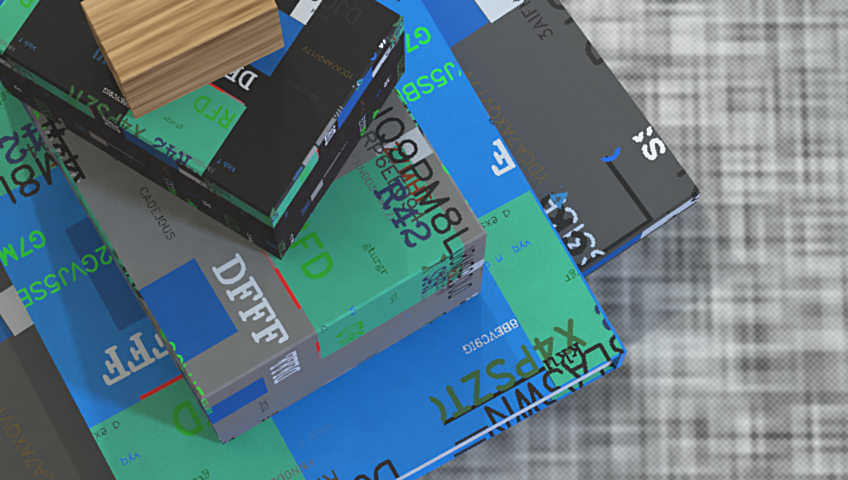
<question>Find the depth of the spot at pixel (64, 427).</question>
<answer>About 78.4 centimeters</answer>
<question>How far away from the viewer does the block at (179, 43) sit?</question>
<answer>About 61.9 centimeters</answer>
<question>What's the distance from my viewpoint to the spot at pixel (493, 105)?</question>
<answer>About 80.9 centimeters</answer>
